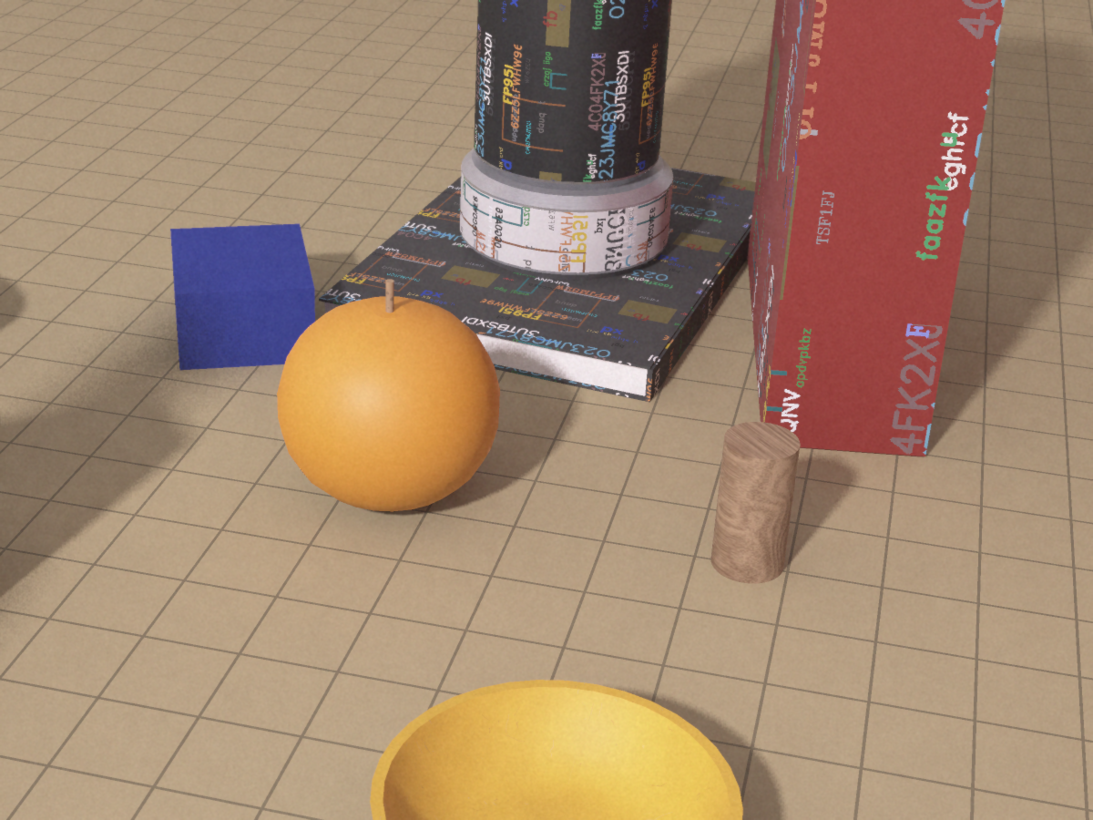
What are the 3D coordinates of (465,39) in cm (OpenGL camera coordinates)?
(-4.6, 20.9, -100.2)

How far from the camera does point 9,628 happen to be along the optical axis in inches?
19.75

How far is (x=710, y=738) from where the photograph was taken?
473 mm

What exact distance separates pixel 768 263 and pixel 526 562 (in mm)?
165

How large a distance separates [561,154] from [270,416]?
0.497ft

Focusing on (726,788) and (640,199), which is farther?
(640,199)

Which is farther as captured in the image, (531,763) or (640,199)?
(640,199)

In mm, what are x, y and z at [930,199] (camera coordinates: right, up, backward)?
(122, 67, -565)

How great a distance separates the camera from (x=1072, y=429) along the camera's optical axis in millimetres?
633

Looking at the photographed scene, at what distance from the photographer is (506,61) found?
661mm

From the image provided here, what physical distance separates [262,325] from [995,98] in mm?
486

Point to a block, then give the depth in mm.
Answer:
(240,294), 632 mm

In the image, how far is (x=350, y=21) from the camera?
1.022m

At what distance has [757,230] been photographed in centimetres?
70.7

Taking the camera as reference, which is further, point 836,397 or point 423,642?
point 836,397

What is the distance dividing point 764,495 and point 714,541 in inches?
1.09

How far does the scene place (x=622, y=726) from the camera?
1.480ft

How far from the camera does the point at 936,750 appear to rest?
18.64 inches
